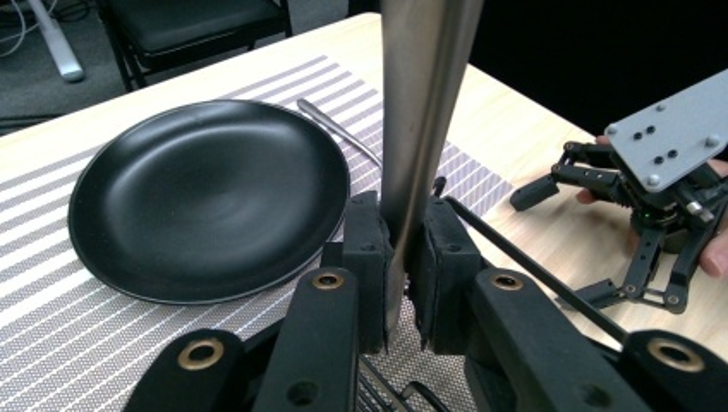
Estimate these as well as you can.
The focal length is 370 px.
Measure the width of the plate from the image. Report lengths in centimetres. About 20.5 cm.
